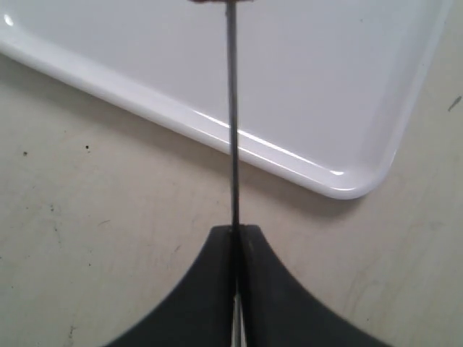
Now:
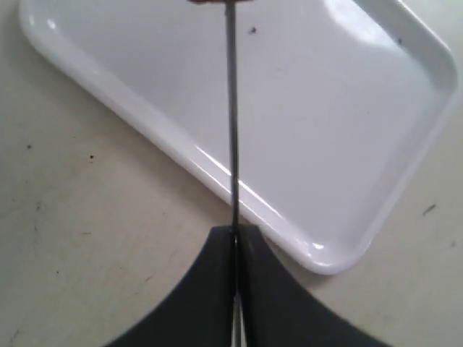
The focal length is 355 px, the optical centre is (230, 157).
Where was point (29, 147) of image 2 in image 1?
[25, 153]
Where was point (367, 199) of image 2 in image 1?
[380, 112]
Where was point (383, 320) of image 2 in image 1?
[428, 230]
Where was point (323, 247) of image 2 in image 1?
[344, 173]
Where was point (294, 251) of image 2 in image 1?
[316, 184]
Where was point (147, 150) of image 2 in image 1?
[139, 125]
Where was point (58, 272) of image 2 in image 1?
[89, 263]
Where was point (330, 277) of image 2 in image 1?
[360, 199]
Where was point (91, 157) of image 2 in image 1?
[87, 147]
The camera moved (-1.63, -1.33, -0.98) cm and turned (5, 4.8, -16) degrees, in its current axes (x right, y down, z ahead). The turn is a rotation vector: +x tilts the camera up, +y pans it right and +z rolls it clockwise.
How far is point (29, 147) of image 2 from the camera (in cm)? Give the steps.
Same point in image 1: (25, 153)
Lens distortion: small
Corrected for the turn = (25, 153) rotated by (-5, -4.8, 16) degrees = (-10, 121)
Shift in x = -10 - 29 = -39 px
Pixels from centre = -10 - 230 = -240 px
Depth = (focal length * move right - pixels from centre * move ahead) / shift = (355 * (-1.63) - (-240) * (-0.98)) / (-39) = (-578.65 - 235.2) / (-39) = -813.85 / (-39) = 20.9 cm
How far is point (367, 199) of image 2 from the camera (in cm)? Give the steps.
Same point in image 1: (380, 112)
Lens distortion: small
Corrected for the turn = (380, 112) rotated by (-5, -4.8, 16) degrees = (348, 181)
Shift in x = 348 - 367 = -19 px
Pixels from centre = 348 - 230 = 118 px
Depth = (focal length * move right - pixels from centre * move ahead) / shift = (355 * (-1.63) - 118 * (-0.98)) / (-19) = (-578.65 - (-115.64)) / (-19) = -463.01 / (-19) = 24.4 cm
